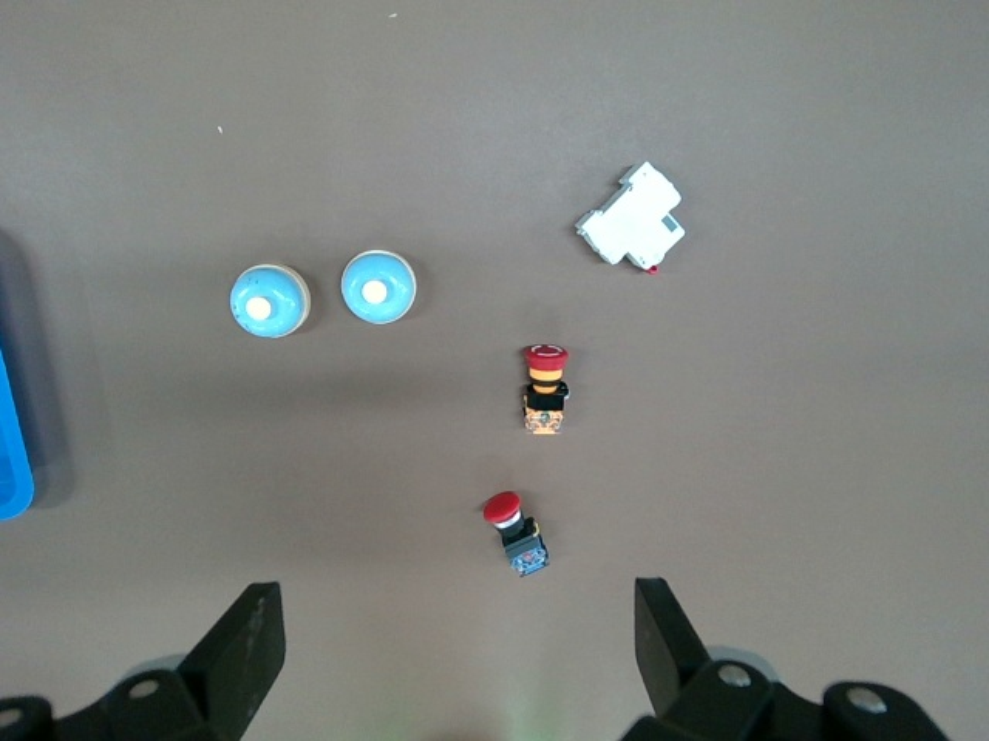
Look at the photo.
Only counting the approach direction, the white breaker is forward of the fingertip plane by 34.2 cm.
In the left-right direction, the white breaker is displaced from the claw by 12.4 cm to the right.
